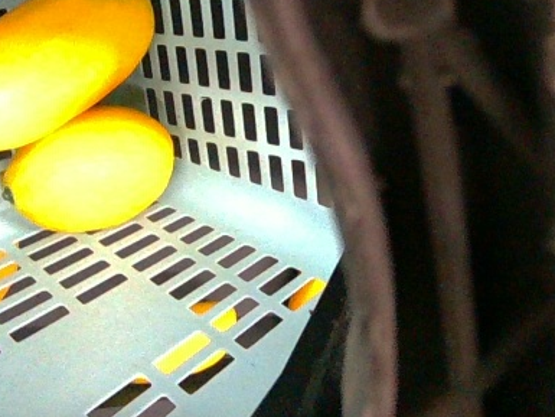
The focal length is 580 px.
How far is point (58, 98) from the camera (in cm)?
25.7
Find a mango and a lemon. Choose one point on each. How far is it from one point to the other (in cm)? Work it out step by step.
Mango: at (41, 62), depth ≈ 24.7 cm
Lemon: at (92, 168), depth ≈ 28.2 cm
Gap in the image plane ≈ 4.8 cm
Depth gap = 28.2 - 24.7 = 3.5 cm
Total distance = √(gap in the image plane² + depth gap²) = √(4.8² + 3.5²) = 5.9 cm
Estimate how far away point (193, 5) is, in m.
0.292
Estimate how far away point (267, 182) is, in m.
0.306
